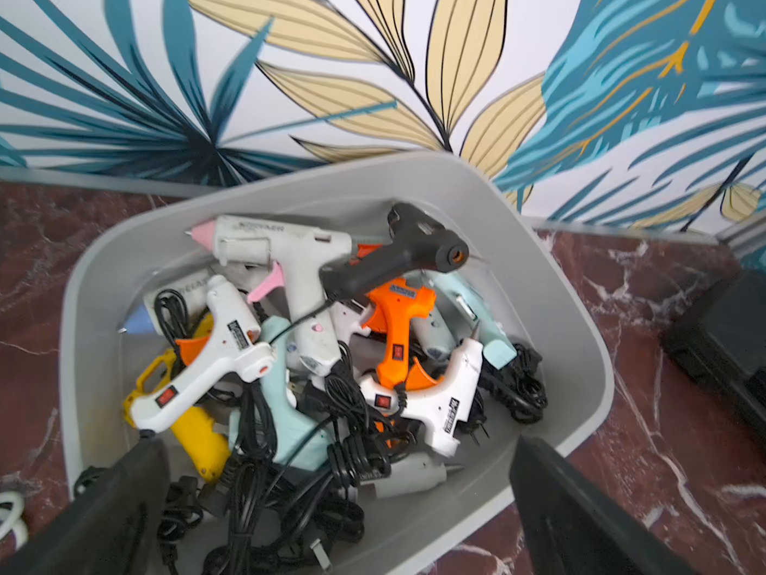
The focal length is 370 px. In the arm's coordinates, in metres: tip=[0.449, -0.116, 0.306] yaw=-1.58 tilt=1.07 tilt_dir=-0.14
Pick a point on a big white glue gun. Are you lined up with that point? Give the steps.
Big white glue gun: at (232, 353)
Spot straight below the gripper: (268, 487)
Offset right in the image: about -0.041 m
Offset up in the image: about 0.086 m
Image right, in the arm's axes = (cos(yaw), sin(yaw)) = (cos(-1.58), sin(-1.58)) = (-0.009, -1.000)
Image up, in the arm's axes = (-sin(yaw), cos(yaw)) = (1.000, -0.009)
Move = offset right * image right + offset up * image up = -0.041 * (-0.009, -1.000) + 0.086 * (1.000, -0.009) = (0.086, 0.040) m
New position = tip + move = (0.449, -0.116) + (0.086, 0.040) = (0.535, -0.076) m
Distance to move = sqrt(0.086^2 + 0.040^2) = 0.095 m
Lined up (within 0.02 m)? 0.095 >= 0.02, so no
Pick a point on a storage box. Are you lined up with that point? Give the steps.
Storage box: at (341, 197)
Spot straight below the gripper: (268, 487)
Offset right in the image: about 0.056 m
Offset up in the image: about 0.278 m
Image right, in the arm's axes = (cos(yaw), sin(yaw)) = (cos(-1.58), sin(-1.58)) = (-0.009, -1.000)
Image up, in the arm's axes = (-sin(yaw), cos(yaw)) = (1.000, -0.009)
Move = offset right * image right + offset up * image up = 0.056 * (-0.009, -1.000) + 0.278 * (1.000, -0.009) = (0.277, -0.059) m
New position = tip + move = (0.449, -0.116) + (0.277, -0.059) = (0.726, -0.175) m
Distance to move = sqrt(0.277^2 + (-0.059)^2) = 0.283 m
Lined up (within 0.02 m)? 0.283 >= 0.02, so no
